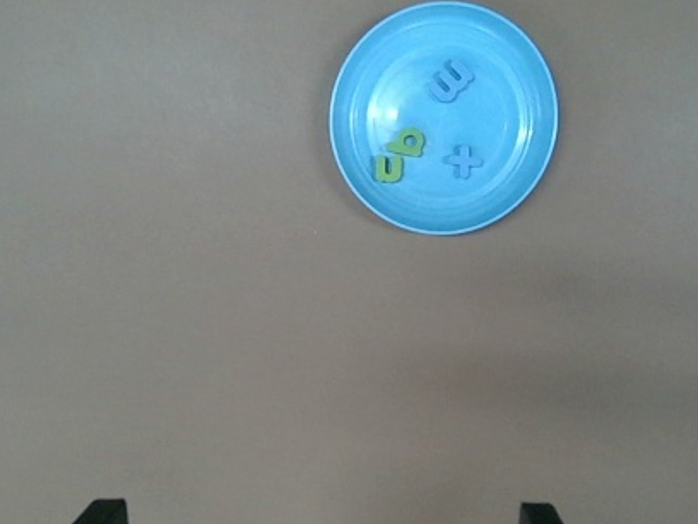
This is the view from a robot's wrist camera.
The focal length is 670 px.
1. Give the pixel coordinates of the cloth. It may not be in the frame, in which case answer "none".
none
